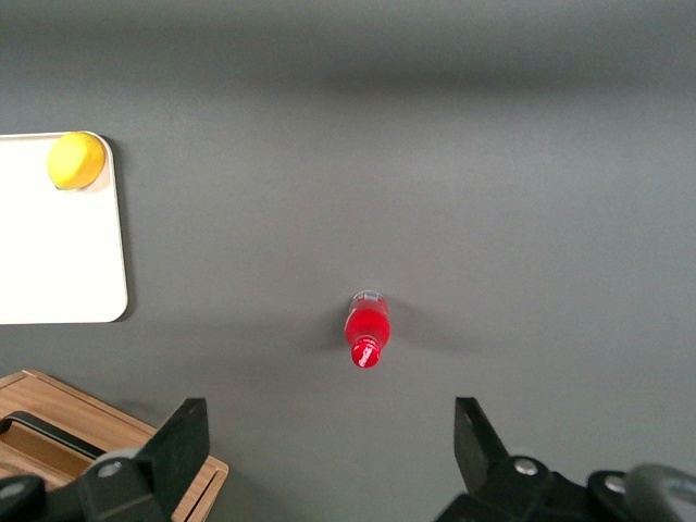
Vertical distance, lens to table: 58.4 centimetres
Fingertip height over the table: 43.6 centimetres
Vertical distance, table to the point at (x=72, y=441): 11.3 centimetres
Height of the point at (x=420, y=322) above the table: 0.0 centimetres
